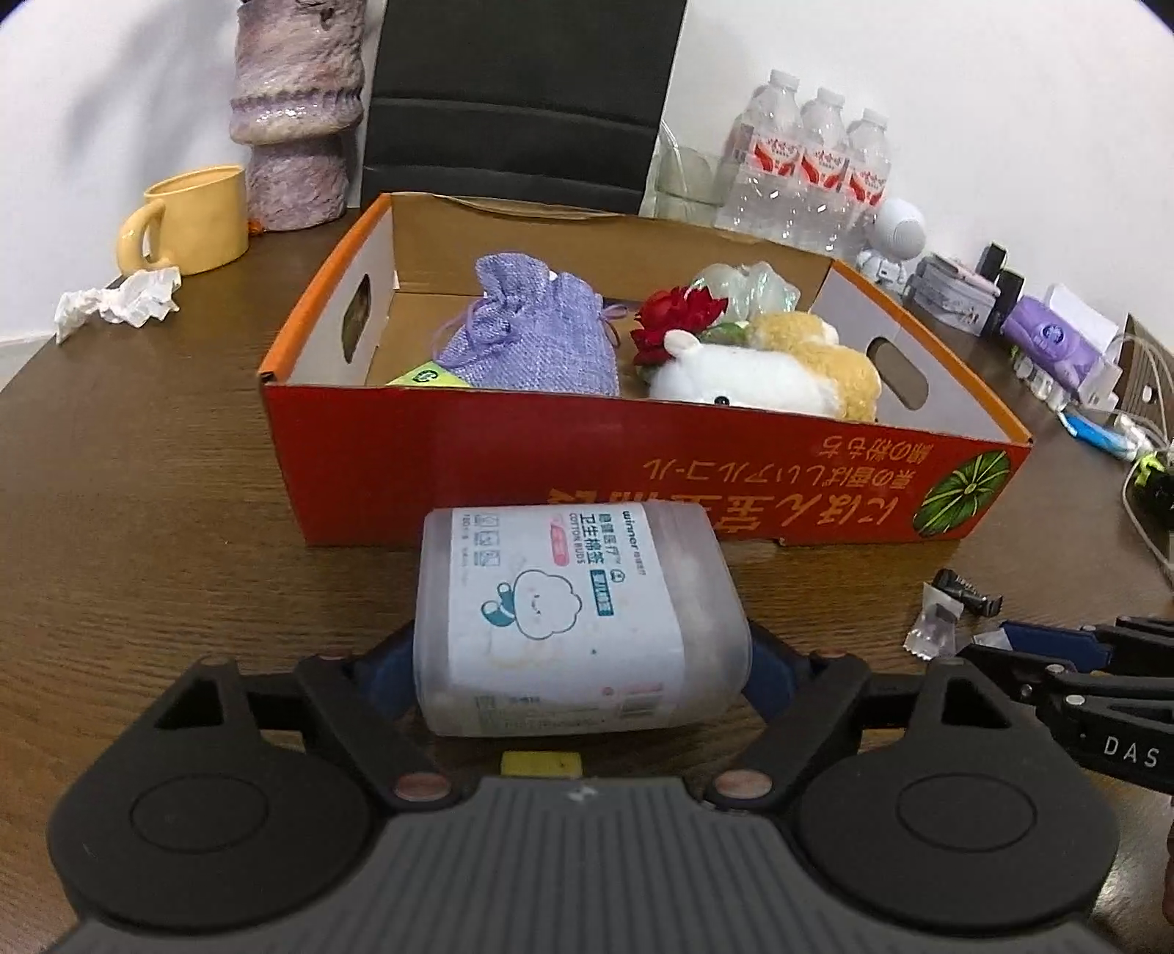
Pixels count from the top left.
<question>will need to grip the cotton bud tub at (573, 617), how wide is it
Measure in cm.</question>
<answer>7.8 cm</answer>
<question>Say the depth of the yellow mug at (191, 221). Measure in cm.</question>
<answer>30.9 cm</answer>
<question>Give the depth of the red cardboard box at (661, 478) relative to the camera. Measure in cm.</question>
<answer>17.9 cm</answer>
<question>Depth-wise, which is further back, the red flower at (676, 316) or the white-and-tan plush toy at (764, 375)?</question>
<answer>The red flower</answer>
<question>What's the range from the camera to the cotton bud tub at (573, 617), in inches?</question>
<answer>4.9 in</answer>
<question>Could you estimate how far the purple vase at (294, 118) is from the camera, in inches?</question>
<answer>13.4 in</answer>
